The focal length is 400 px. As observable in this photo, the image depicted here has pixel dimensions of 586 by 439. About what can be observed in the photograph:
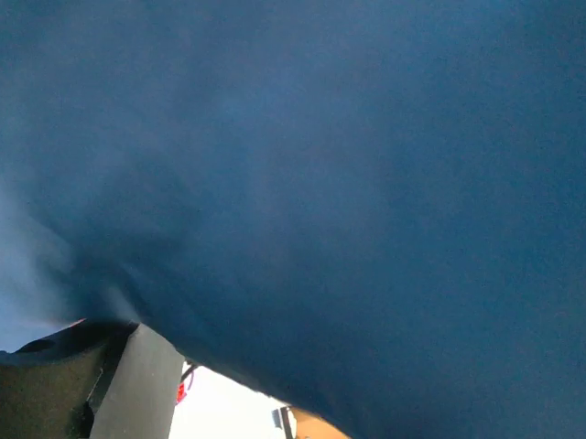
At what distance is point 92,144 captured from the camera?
0.073 m

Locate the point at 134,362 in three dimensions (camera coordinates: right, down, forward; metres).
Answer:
(-0.034, 0.030, 0.081)

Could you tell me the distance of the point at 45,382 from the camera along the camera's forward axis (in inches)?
1.95

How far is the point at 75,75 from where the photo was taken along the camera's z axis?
71 millimetres

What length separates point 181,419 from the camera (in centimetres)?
62.0

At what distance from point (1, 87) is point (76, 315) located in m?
0.051

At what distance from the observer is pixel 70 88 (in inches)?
2.80

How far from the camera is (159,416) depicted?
101 millimetres

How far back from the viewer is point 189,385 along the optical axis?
0.669 metres

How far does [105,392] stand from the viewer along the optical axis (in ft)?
0.222

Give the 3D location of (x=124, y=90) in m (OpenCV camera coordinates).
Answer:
(-0.030, -0.023, 0.070)

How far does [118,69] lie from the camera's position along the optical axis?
2.75 inches

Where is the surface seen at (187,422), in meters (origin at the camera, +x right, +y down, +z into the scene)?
(-0.173, 0.333, 0.633)
